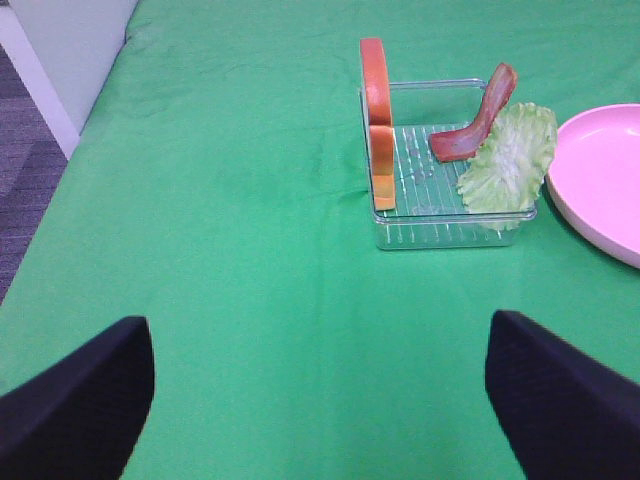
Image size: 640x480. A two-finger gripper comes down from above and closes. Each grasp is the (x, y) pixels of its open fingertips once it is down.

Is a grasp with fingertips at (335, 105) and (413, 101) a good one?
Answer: Yes

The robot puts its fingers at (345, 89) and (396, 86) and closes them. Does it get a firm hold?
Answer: Yes

